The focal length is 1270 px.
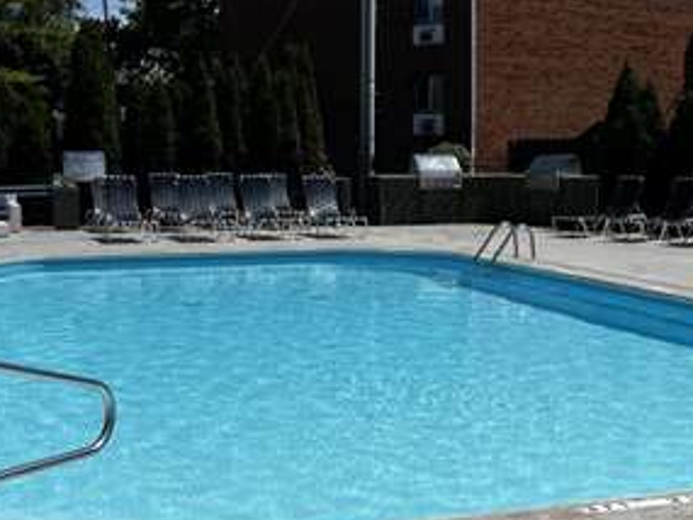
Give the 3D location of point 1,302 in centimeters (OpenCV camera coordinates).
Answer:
(-425, 54, 1620)

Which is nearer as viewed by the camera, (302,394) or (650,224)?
(302,394)

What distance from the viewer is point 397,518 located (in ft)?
24.2

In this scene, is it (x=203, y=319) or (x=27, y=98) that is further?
(x=27, y=98)

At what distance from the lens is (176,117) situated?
1029 inches

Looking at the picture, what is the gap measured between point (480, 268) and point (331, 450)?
9959mm

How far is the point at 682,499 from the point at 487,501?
2126 mm

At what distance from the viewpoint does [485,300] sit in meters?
16.4

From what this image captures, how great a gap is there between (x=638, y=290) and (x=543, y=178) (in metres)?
10.4

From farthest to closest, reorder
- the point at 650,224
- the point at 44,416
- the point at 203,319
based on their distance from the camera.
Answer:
the point at 650,224 > the point at 203,319 > the point at 44,416

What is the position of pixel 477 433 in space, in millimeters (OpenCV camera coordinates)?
(969, 1283, 9286)

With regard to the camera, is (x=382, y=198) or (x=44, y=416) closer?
(x=44, y=416)

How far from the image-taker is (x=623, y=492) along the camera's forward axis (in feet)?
25.5

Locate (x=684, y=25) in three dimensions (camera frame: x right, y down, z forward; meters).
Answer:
(8.82, -6.13, 32.70)

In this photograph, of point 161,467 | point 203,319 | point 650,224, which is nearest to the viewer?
point 161,467

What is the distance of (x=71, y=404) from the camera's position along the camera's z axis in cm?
1047

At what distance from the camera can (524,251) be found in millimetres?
19655

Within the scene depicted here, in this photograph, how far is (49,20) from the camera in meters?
57.7

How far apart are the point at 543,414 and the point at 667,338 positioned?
368cm

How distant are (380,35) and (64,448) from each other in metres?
24.3

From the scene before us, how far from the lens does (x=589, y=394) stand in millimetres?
10485

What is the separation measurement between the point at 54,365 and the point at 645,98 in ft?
53.1

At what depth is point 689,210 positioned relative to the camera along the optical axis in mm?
21945
